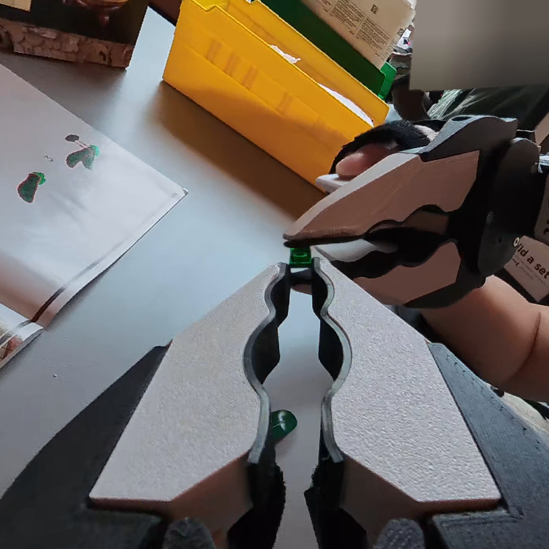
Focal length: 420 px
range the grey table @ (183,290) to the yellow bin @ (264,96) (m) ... 0.299
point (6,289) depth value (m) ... 0.220
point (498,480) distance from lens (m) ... 0.062
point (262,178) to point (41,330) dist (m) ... 0.317
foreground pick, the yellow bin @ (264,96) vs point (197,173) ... point (197,173)
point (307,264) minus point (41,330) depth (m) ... -0.071
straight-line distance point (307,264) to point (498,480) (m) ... 0.095
